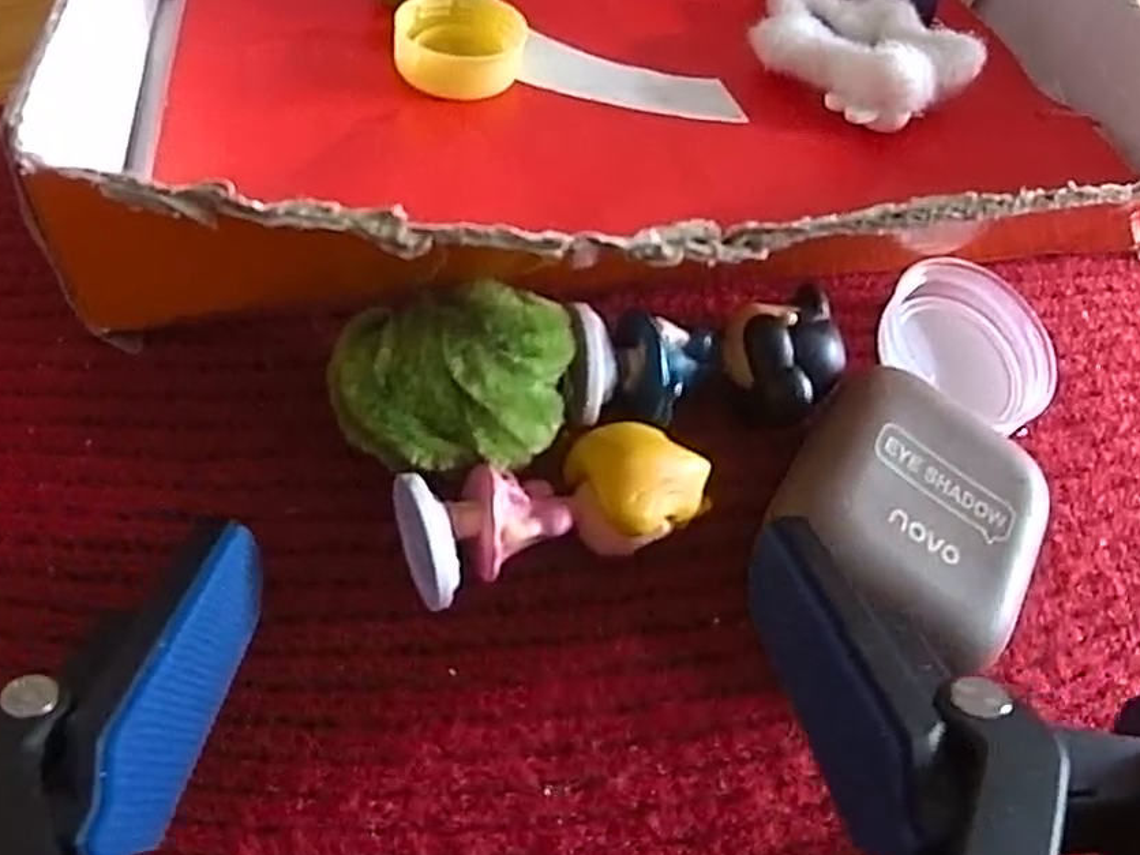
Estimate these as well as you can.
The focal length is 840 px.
Operator: If someone dragged the yellow cap at x=461, y=47 to the green fuzzy ball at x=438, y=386, would that drag bring the object closer to the camera or farther from it?
Robot: closer
Operator: Toward the yellow cap at x=461, y=47, does the green fuzzy ball need to move up or down in the image?
Robot: up
Operator: Would the green fuzzy ball turn out narrow enough for fingers spreading to 0.06 m?
Robot: Yes
